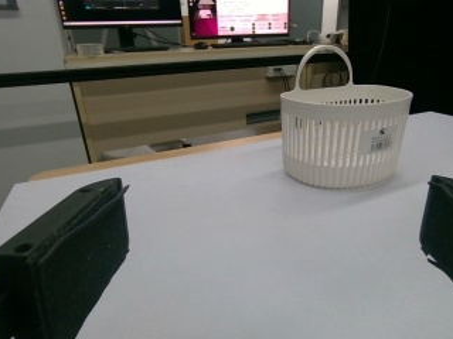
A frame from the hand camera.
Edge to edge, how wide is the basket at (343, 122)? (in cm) Approximately 14.1 centimetres
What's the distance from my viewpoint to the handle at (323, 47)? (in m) Approximately 0.399 metres
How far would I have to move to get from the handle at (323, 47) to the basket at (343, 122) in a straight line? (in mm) Approximately 133 millimetres
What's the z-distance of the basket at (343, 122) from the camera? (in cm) Approximately 32.3 centimetres
